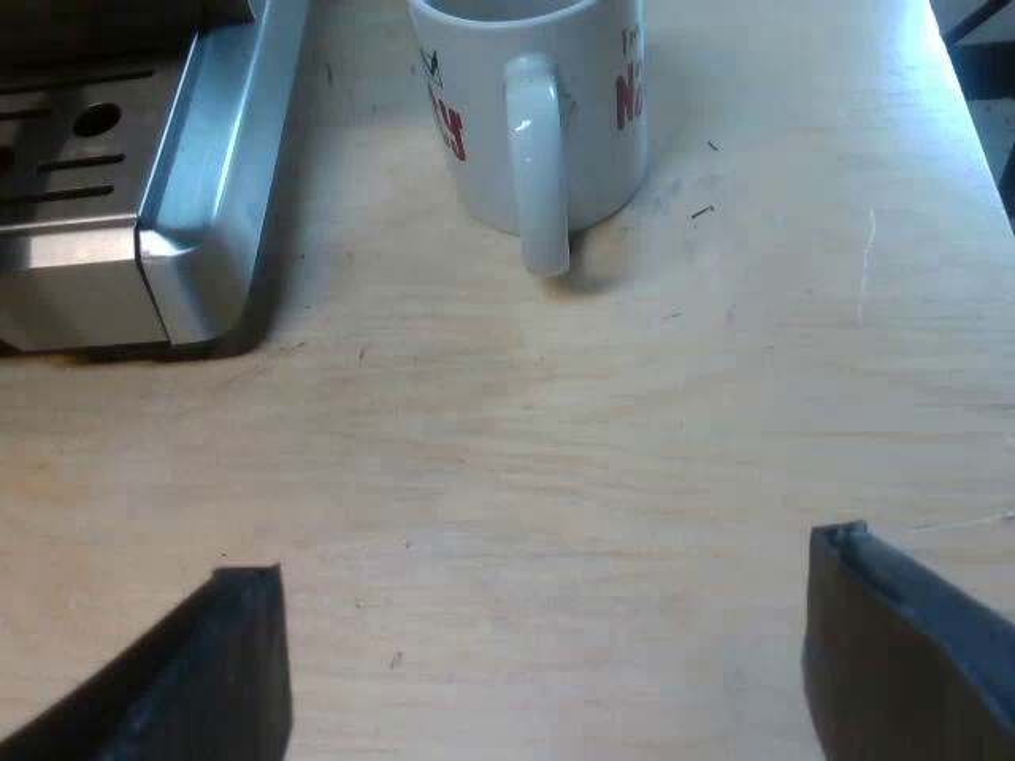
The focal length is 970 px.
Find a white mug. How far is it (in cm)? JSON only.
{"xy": [532, 103], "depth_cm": 29.9}
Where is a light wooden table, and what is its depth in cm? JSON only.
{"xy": [635, 444], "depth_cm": 32.0}
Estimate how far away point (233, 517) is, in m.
0.324
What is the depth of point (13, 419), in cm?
36.0
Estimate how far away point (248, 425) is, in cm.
34.5
